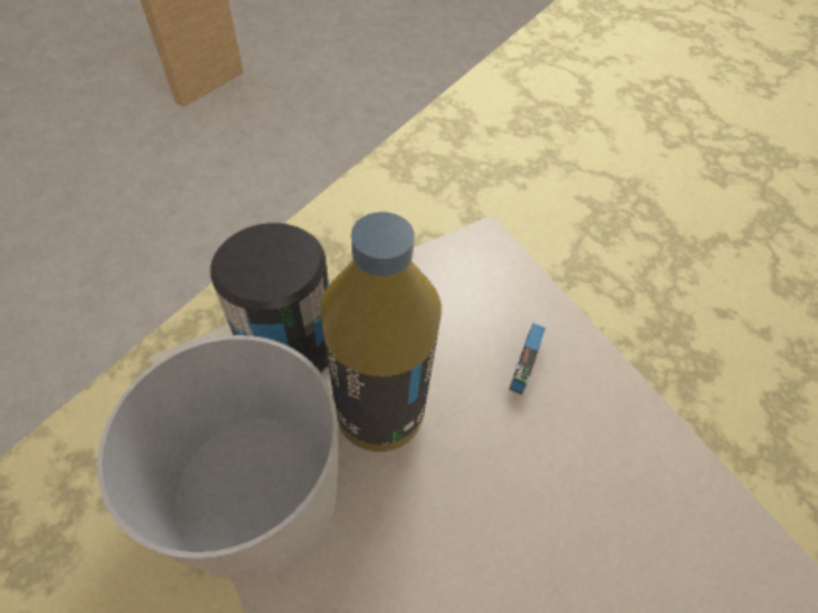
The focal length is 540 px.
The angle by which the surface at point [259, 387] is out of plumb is 4°.
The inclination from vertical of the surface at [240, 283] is 90°.
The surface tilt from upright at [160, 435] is 4°.
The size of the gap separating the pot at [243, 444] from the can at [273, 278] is 1.7 cm.
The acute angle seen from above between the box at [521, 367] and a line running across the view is 67°.
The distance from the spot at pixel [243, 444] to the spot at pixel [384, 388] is 13.9 cm.
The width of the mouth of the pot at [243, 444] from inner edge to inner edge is 11.8 cm.
